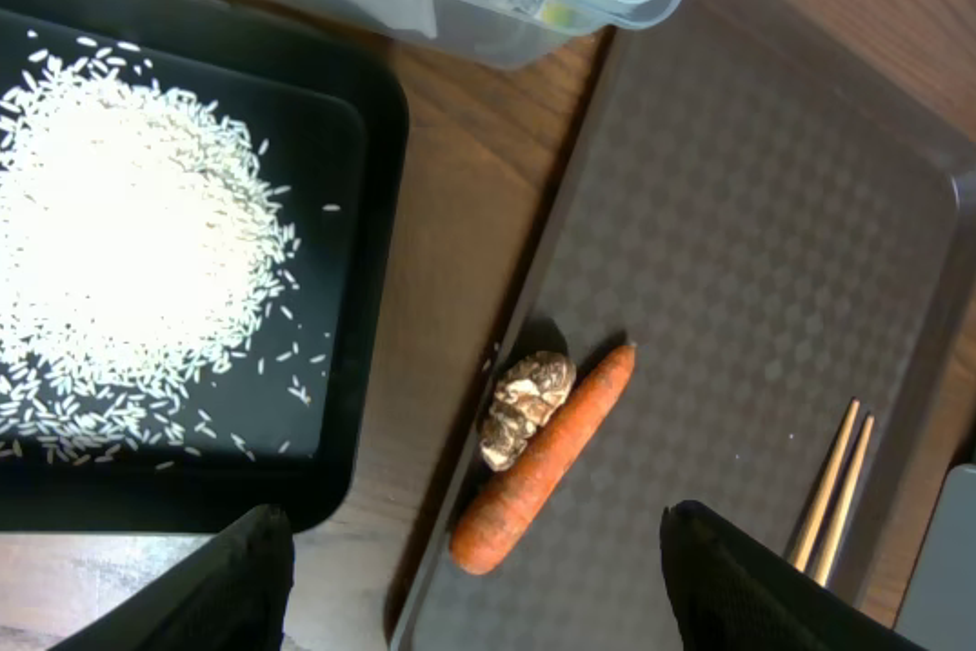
Measured sideways from the fingers, the position of the chopstick at column 831, row 542 is 227 mm right.
The end effector reaches the black tray at column 315, row 97 with its fingertips after moving 68 mm left, 49 mm up and 193 mm forward.
Right now, the orange carrot-like stick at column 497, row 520 is 181 mm from the gripper tips.
